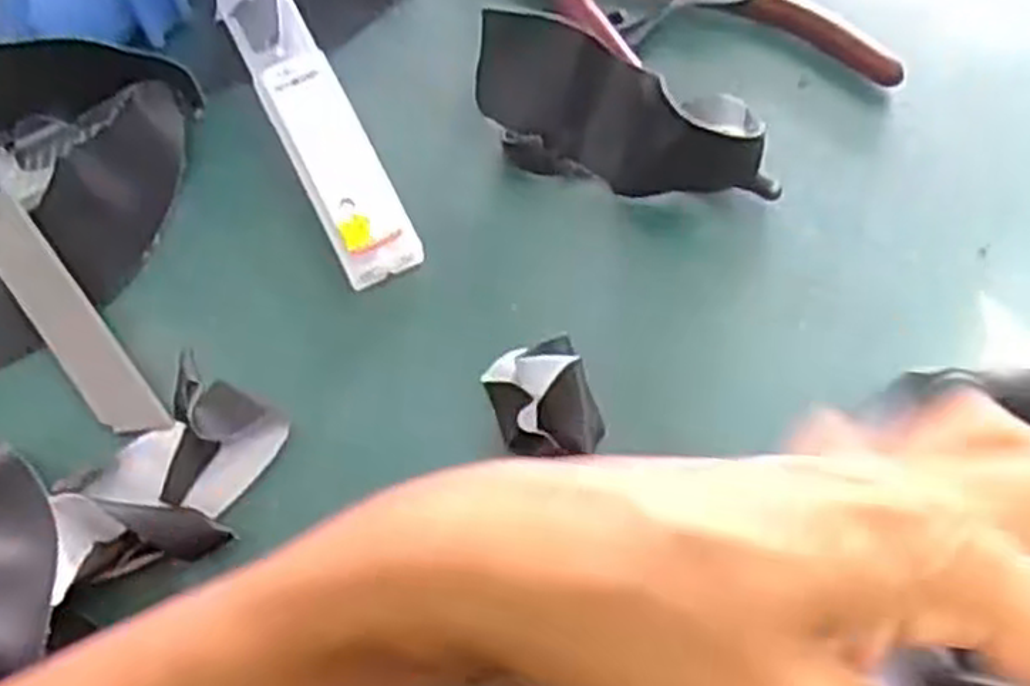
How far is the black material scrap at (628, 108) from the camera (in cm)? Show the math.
Endpoints: (476, 102), (778, 187)
Actual span ≈ 10.0 cm
Span in the image = √((778 − 476)² + (187 − 102)²) = 314 px
Focal length ≈ 1010 px
Depth = focal length × actual span ÷ span in the image = 1010 × 10.0 ÷ 314 = 32.2 cm
